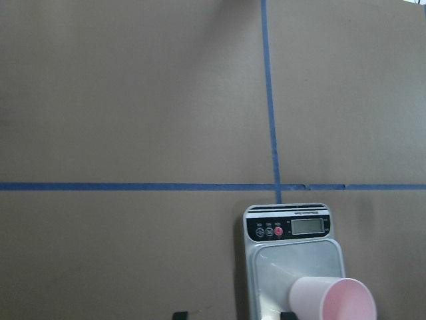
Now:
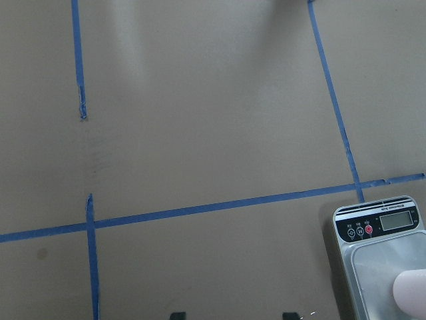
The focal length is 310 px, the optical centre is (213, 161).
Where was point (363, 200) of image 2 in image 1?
[279, 202]
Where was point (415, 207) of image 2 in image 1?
[328, 216]
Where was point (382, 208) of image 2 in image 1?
[295, 212]
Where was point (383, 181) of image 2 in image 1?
[303, 186]
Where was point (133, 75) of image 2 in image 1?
[56, 33]
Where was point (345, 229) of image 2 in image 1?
[254, 228]
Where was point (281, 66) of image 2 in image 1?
[222, 54]
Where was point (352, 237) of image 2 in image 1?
[260, 237]
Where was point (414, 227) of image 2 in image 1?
[324, 235]
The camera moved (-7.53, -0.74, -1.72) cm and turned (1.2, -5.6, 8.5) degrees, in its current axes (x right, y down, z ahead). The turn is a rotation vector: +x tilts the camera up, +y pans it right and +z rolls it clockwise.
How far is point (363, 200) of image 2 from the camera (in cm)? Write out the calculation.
In image 1: (279, 202)
Lens distortion: small
Corrected for the turn = (279, 202) rotated by (-1.2, 5.6, -8.5) degrees = (318, 197)
Shift in x = 318 - 363 = -45 px
Pixels from centre = 318 - 213 = 105 px
Depth = (focal length * move right - pixels from centre * move ahead) / shift = (310 * (-7.53) - 105 * (-1.72)) / (-45) = (-2334.3 - (-180.6)) / (-45) = -2153.7 / (-45) = 47.9 cm
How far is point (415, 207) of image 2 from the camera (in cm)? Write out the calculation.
In image 1: (328, 216)
Lens distortion: small
Corrected for the turn = (328, 216) rotated by (-1.2, 5.6, -8.5) degrees = (372, 204)
Shift in x = 372 - 415 = -43 px
Pixels from centre = 372 - 213 = 159 px
Depth = (focal length * move right - pixels from centre * move ahead) / shift = (310 * (-7.53) - 159 * (-1.72)) / (-43) = (-2334.3 - (-273.48)) / (-43) = -2060.82 / (-43) = 47.9 cm
